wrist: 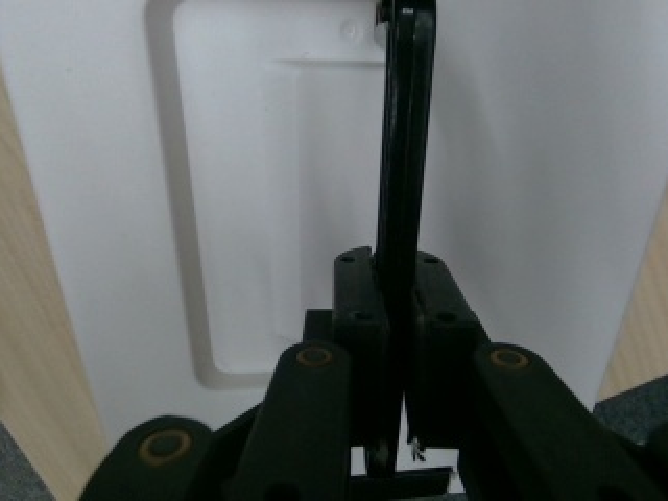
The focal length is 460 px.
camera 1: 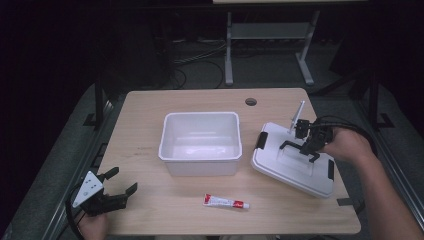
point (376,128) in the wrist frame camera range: 17.3 centimetres.
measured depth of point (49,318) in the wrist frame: 21.4 centimetres.
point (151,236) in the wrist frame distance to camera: 17.9 centimetres.
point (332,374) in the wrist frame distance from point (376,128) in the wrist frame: 12.6 centimetres.
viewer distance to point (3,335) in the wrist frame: 21.4 centimetres.
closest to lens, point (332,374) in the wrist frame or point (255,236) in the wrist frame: Point (332,374) in the wrist frame.
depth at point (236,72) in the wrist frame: 16.9 centimetres.
